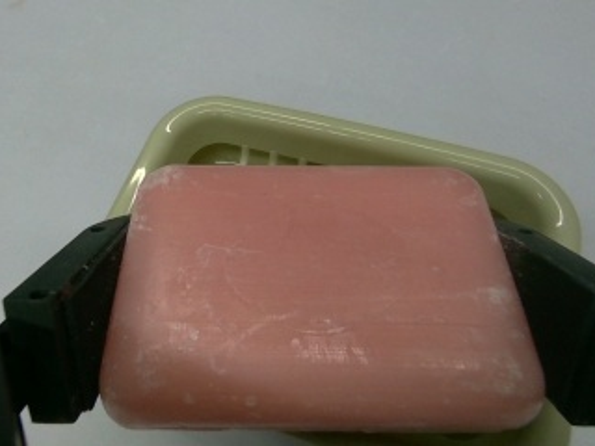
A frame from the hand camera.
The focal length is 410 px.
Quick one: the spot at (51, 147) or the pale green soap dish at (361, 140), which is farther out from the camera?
The spot at (51, 147).
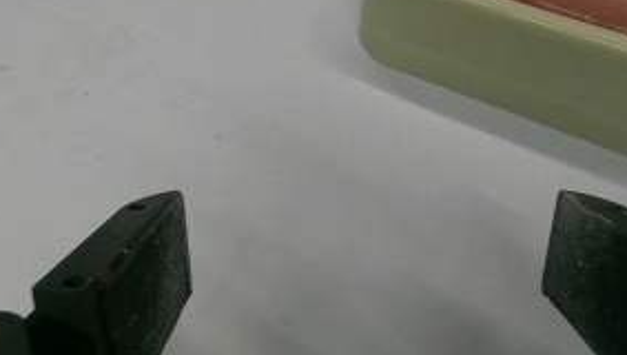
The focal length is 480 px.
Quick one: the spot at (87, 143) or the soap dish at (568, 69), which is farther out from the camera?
The spot at (87, 143).
